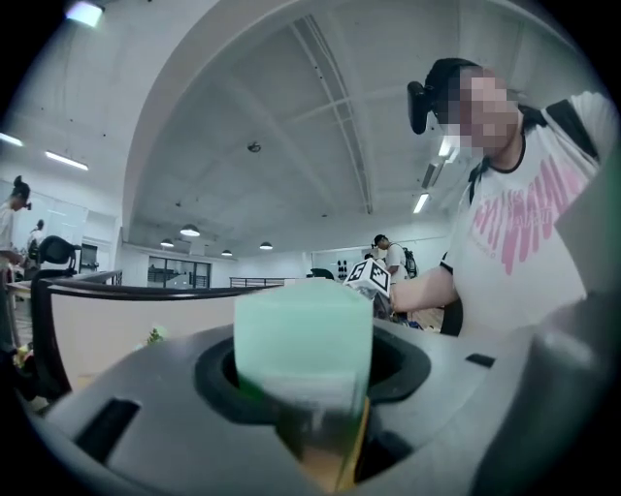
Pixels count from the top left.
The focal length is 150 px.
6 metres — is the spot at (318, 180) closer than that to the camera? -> yep
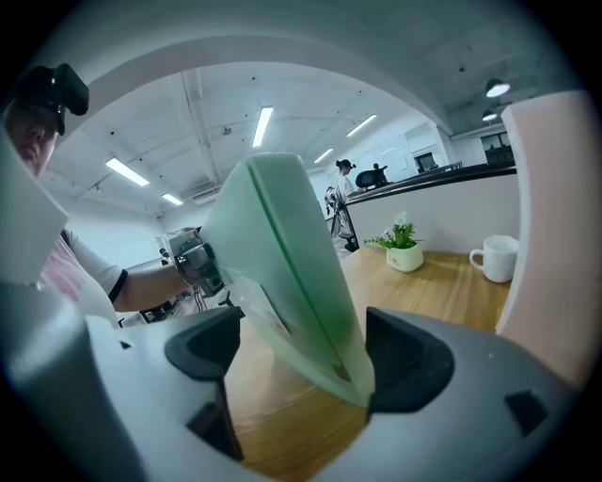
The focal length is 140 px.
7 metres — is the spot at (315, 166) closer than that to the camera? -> yep
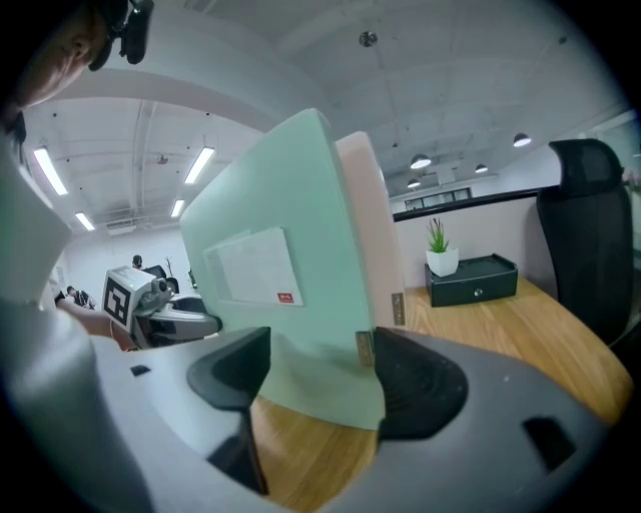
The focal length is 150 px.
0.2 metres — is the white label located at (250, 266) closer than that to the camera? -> yep
